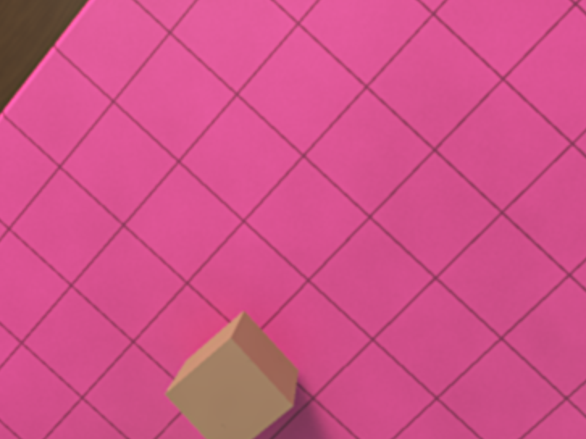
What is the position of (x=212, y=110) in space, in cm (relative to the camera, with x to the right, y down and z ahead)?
(-2.3, -3.0, 16.6)

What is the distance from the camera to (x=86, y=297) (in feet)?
0.577

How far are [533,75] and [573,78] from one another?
10mm

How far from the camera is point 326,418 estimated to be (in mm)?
176

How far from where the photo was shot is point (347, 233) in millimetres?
168

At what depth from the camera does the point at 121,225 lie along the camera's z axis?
0.565ft

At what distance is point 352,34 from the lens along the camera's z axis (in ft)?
0.527

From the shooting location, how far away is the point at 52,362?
0.180m

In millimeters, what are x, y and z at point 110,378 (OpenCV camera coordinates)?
(-55, 48, 179)

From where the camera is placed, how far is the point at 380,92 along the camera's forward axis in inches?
6.39

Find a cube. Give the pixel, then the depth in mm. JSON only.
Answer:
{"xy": [234, 386], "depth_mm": 152}

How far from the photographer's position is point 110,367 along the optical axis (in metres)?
0.179
